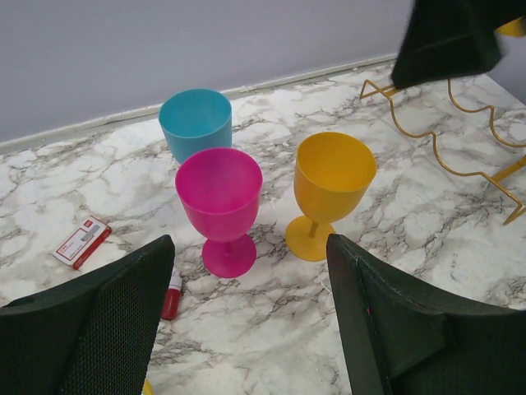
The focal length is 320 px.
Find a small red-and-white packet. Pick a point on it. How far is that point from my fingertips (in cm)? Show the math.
Where the fingertips would meet: pixel (250, 242), depth ≈ 14.9 cm
Small red-and-white packet: pixel (82, 243), depth ≈ 43.1 cm
Forward = object depth - fingertip depth = 43.1 - 14.9 = 28.2 cm
Right of the fingertips ≈ -24.0 cm
Down from the fingertips ≈ 3.7 cm
Straight-line distance = √(forward² + right² + down²) = √(28.2² + (-24.0)² + 3.7²) = 37.2 cm
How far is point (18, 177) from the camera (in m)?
0.51
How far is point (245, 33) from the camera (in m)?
0.58
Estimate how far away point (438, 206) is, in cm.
50.6
